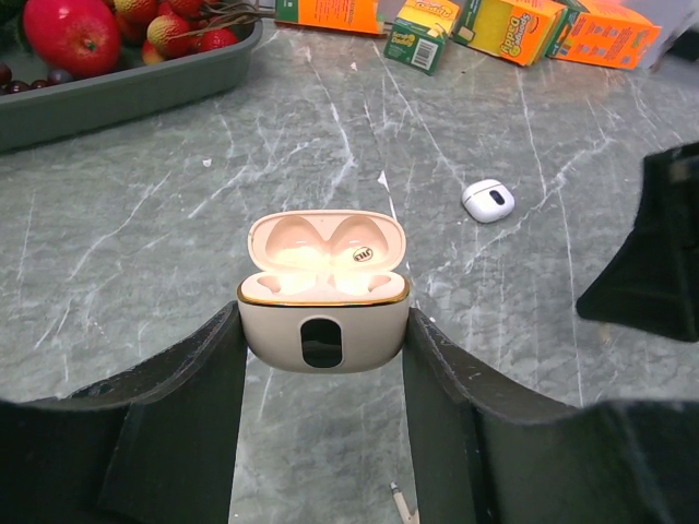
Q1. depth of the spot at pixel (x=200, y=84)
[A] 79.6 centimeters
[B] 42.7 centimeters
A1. [B] 42.7 centimeters

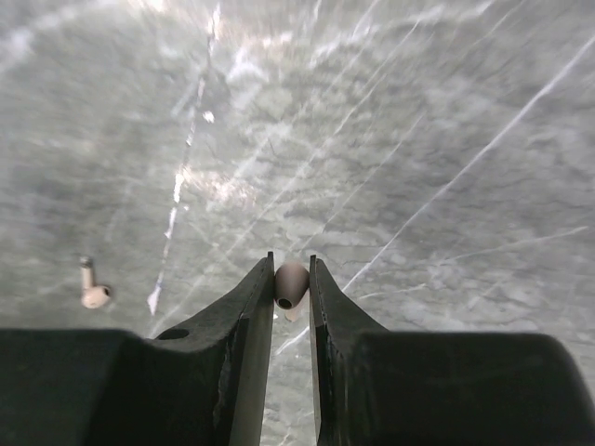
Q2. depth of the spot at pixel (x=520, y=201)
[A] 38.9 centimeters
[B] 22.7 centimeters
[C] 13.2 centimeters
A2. [B] 22.7 centimeters

